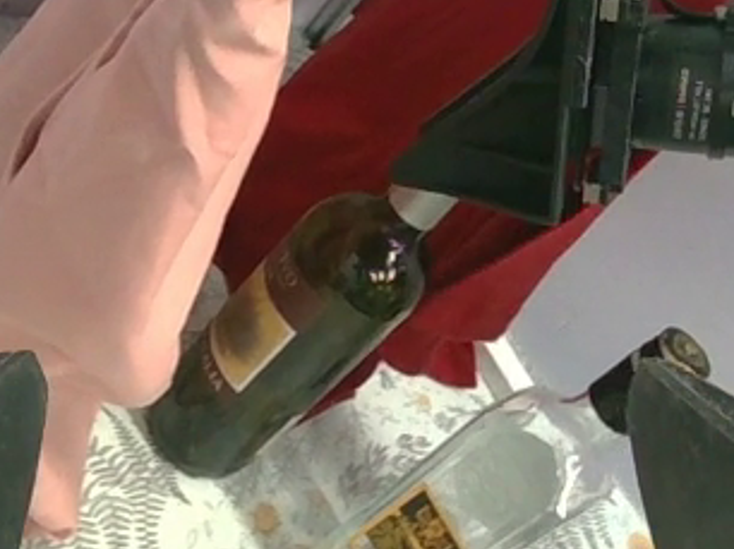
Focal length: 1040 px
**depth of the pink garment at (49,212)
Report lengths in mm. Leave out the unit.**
355

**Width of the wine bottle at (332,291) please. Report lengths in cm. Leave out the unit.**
7.0

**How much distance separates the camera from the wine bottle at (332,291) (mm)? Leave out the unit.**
512

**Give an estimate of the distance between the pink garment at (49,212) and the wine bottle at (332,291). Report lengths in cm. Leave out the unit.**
18.6

